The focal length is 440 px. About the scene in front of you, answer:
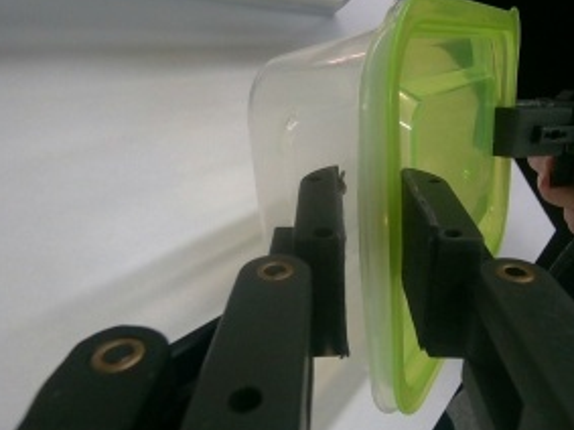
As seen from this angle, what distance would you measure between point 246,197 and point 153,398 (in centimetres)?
18.5

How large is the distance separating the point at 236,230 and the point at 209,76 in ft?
0.31

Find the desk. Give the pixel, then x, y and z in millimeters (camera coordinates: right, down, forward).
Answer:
(63, 177), at (-87, -15, 186)

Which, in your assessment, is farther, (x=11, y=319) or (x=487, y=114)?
(x=487, y=114)

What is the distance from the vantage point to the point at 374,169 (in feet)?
0.32

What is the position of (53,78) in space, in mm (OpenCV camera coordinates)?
(-98, -58, 201)

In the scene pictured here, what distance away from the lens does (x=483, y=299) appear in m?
0.07

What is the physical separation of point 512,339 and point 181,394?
4.8cm

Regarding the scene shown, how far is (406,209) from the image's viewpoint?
3.90 inches

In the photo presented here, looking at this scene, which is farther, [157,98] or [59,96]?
[157,98]

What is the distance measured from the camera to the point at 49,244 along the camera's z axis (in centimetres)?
17.2

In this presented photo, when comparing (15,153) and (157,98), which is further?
(157,98)

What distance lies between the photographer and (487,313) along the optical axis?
0.225 ft

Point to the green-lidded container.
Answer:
(459, 118)

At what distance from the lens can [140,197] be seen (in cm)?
20.1

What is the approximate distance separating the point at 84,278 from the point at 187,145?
0.280 feet

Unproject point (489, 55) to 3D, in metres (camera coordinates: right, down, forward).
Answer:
(0.090, -0.071, 0.187)

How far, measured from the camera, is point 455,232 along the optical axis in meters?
0.08

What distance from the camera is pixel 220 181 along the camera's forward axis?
0.23 m
